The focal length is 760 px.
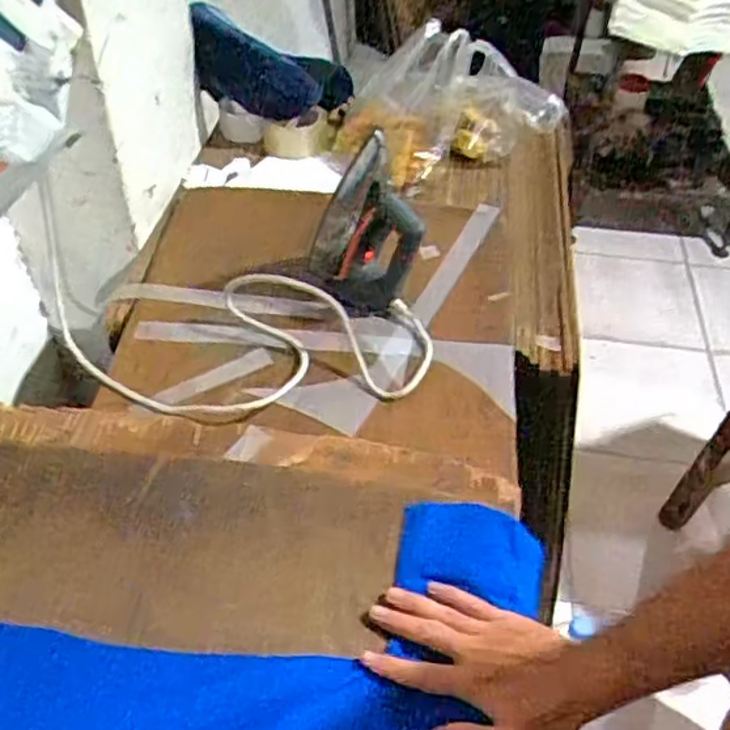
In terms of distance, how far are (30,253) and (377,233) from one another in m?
0.50

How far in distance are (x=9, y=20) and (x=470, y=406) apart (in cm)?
54.7

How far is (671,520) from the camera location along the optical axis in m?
1.65

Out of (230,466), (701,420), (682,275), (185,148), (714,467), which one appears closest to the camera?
(230,466)

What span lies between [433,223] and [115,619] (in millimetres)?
712

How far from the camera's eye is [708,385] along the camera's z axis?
2.00m

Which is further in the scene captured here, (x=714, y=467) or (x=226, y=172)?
(x=714, y=467)

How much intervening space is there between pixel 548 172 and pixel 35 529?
90.5 cm

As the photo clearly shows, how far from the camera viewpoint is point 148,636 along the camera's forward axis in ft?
2.09

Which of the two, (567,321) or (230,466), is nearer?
(230,466)

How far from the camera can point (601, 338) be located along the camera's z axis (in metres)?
2.15

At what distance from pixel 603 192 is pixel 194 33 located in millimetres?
1846

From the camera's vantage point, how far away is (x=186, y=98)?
1.11 meters

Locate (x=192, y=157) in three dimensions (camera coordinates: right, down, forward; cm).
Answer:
(-26.6, -32.1, 117.2)

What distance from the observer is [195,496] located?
74.3 cm

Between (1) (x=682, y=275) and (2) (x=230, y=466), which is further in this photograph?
(1) (x=682, y=275)

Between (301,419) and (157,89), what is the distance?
0.51m

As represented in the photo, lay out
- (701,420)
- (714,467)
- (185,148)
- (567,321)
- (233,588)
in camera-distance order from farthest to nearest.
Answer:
(701,420) → (714,467) → (185,148) → (567,321) → (233,588)

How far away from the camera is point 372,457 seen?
0.77 meters

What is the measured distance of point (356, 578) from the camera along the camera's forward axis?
68.3 cm

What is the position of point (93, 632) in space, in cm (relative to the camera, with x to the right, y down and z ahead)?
(-22.7, 22.4, 63.6)

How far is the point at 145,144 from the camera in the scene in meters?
1.00

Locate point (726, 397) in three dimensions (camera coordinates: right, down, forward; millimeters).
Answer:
(937, 83, 1969)
